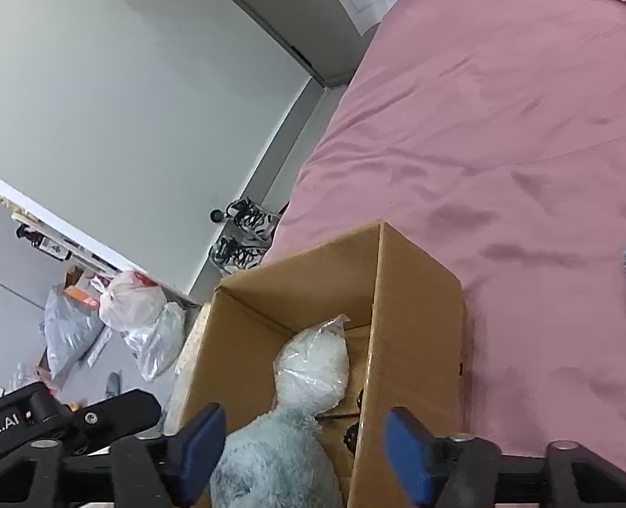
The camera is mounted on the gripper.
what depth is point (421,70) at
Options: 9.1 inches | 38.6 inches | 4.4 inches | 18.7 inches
18.7 inches
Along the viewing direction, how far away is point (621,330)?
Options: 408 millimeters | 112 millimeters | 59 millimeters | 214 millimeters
214 millimeters
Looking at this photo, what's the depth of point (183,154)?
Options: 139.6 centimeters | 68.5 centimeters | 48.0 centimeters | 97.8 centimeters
139.6 centimeters
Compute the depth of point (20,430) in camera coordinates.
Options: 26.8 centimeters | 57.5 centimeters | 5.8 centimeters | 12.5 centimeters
12.5 centimeters
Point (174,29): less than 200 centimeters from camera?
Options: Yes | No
Yes
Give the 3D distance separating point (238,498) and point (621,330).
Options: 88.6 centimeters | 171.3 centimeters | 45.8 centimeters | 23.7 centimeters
23.7 centimeters
